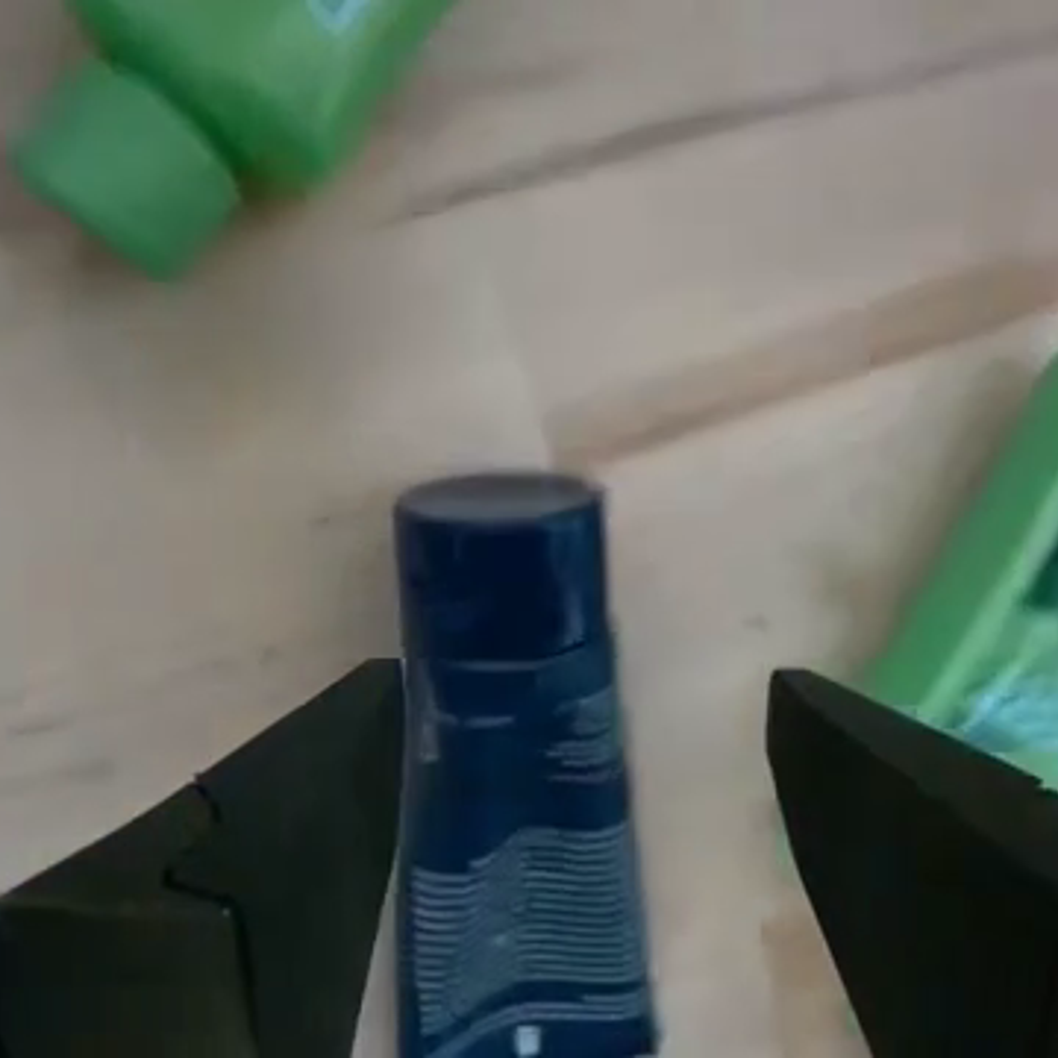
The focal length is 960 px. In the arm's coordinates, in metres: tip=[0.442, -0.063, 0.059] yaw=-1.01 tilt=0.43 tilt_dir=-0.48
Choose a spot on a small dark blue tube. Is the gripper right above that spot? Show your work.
Small dark blue tube: at (524, 959)
Where the gripper would land: (533, 666)
Offset right in the picture ≈ 0.005 m
Offset up in the picture ≈ -0.052 m
Picture right, in the arm's axes = (cos(yaw), sin(yaw)) = (cos(-1.01), sin(-1.01)) = (0.532, -0.847)
Picture up, in the arm's axes = (-sin(yaw), cos(yaw)) = (0.847, 0.532)
Move = offset right · picture right + offset up · picture up = 0.005 · (0.532, -0.847) + (-0.052) · (0.847, 0.532) = (-0.041, -0.032) m
New position = tip + move = (0.442, -0.063) + (-0.041, -0.032) = (0.401, -0.095) m
Distance to move = √((-0.041)² + (-0.032)²) = 0.052 m
Lined up (within 0.02 m)? 0.052 ≥ 0.02, so no
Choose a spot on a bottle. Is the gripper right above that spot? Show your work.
Bottle: at (221, 98)
Where the gripper would land: (533, 666)
Offset right in the picture ≈ -0.037 m
Offset up in the picture ≈ 0.068 m
Picture right, in the arm's axes = (cos(yaw), sin(yaw)) = (cos(-1.01), sin(-1.01)) = (0.532, -0.847)
Picture up, in the arm's axes = (-sin(yaw), cos(yaw)) = (0.847, 0.532)
Move = offset right · picture right + offset up · picture up = -0.037 · (0.532, -0.847) + 0.068 · (0.847, 0.532) = (0.038, 0.068) m
New position = tip + move = (0.442, -0.063) + (0.038, 0.068) = (0.480, 0.005) m
Distance to move = √(0.038² + 0.068²) = 0.078 m
Lined up (within 0.02 m)? 0.078 ≥ 0.02, so no
